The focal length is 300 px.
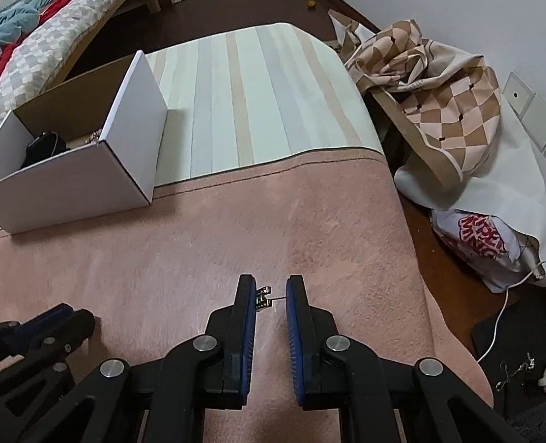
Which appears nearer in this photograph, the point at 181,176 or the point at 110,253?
the point at 110,253

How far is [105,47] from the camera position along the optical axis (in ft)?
4.916

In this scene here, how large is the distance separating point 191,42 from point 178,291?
0.333 metres

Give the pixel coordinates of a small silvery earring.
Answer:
[264, 297]

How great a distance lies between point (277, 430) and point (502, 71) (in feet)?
2.591

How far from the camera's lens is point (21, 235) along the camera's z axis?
0.218 m

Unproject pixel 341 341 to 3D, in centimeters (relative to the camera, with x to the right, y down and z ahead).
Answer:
(1.9, 3.3, 7.8)

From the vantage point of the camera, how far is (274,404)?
0.137 metres

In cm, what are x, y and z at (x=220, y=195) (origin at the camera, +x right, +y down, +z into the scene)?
(-3.7, -1.8, 20.9)

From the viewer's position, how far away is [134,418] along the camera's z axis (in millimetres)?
60

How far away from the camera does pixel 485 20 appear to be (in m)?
0.465

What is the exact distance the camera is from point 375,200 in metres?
0.194

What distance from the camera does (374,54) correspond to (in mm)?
547

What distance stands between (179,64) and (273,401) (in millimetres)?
354

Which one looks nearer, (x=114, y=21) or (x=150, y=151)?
(x=150, y=151)

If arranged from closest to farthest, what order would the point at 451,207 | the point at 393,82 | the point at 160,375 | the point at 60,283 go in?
the point at 160,375, the point at 60,283, the point at 451,207, the point at 393,82

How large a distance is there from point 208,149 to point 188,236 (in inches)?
3.11

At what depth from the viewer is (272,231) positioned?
0.190 m
